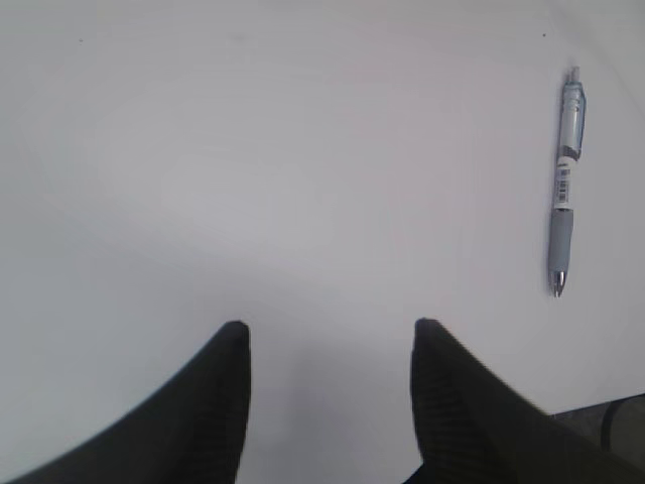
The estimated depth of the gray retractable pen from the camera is 0.318 m.
